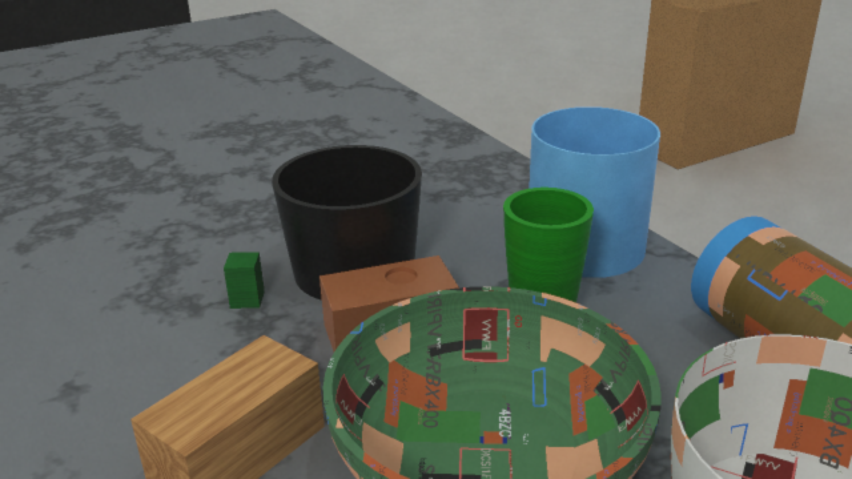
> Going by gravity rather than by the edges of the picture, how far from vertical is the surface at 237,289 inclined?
Approximately 0°
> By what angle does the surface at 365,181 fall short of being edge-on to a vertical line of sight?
Approximately 6°
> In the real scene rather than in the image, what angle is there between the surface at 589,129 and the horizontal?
Approximately 90°
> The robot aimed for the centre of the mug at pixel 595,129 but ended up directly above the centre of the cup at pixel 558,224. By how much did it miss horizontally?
Approximately 0.095 meters
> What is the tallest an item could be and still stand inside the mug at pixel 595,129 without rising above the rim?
Approximately 0.086 meters
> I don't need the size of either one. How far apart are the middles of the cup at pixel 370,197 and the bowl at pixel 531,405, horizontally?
Approximately 0.195 meters
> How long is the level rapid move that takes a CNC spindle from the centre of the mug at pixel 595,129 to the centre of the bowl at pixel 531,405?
Approximately 0.219 meters
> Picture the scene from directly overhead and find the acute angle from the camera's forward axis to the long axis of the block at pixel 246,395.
Approximately 39°
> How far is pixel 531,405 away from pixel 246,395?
Approximately 0.150 meters
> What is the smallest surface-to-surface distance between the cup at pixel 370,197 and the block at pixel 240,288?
Approximately 0.018 meters
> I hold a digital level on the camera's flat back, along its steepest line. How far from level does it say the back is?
Approximately 60°
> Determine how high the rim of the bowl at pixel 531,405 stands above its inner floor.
Approximately 0.046 meters
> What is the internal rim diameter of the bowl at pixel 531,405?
Approximately 0.149 meters
